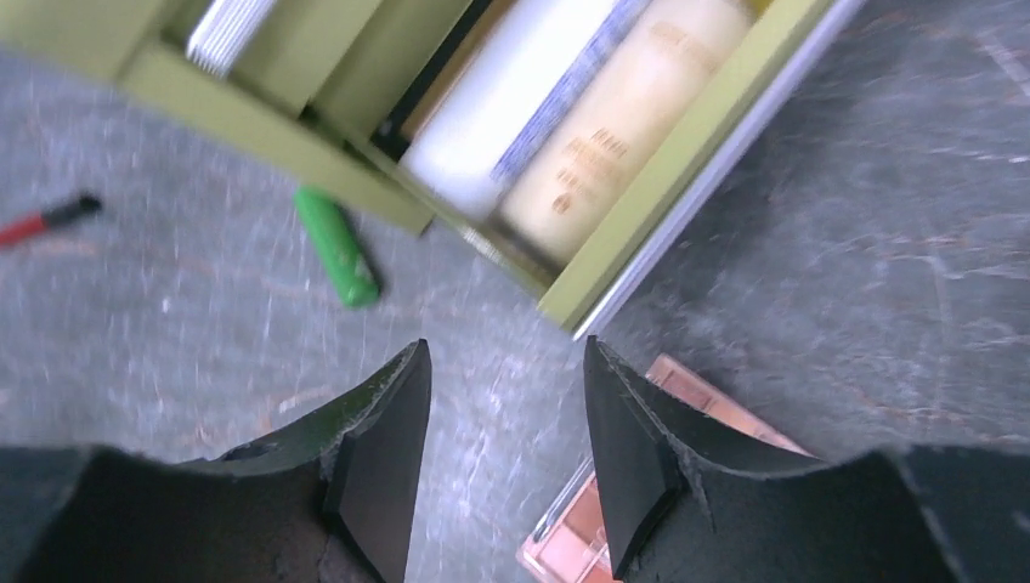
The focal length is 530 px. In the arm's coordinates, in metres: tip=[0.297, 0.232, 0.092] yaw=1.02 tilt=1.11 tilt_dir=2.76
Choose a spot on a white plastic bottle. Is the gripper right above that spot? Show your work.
White plastic bottle: pixel (684, 37)
Going straight down, the gripper lands at: (571, 367)
Error right in the image ≈ 0.054 m
Error up in the image ≈ 0.103 m
Image right, in the arm's axes = (cos(yaw), sin(yaw)) = (cos(1.02), sin(1.02)) = (0.523, 0.852)
Image up, in the arm's axes = (-sin(yaw), cos(yaw)) = (-0.852, 0.523)
Move = error right × image right + error up × image up = 0.054 × (0.523, 0.852) + 0.103 × (-0.852, 0.523) = (-0.060, 0.100) m
Goal = tip + move = (0.297, 0.232) + (-0.060, 0.100) = (0.237, 0.332) m
Distance to move = √((-0.060)² + 0.100²) = 0.117 m
Lined up (within 0.02 m)? 0.117 ≥ 0.02, so no
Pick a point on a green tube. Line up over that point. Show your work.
Green tube: pixel (320, 213)
Going straight down, the gripper lands at: (571, 367)
Error right in the image ≈ -0.123 m
Error up in the image ≈ 0.077 m
Image right, in the arm's axes = (cos(yaw), sin(yaw)) = (cos(1.02), sin(1.02)) = (0.523, 0.852)
Image up, in the arm's axes = (-sin(yaw), cos(yaw)) = (-0.852, 0.523)
Move = error right × image right + error up × image up = -0.123 × (0.523, 0.852) + 0.077 × (-0.852, 0.523) = (-0.130, -0.065) m
Goal = tip + move = (0.297, 0.232) + (-0.130, -0.065) = (0.167, 0.167) m
Distance to move = √((-0.130)² + (-0.065)²) = 0.145 m
Lined up to begin with (within 0.02 m)? 0.145 ≥ 0.02, so no
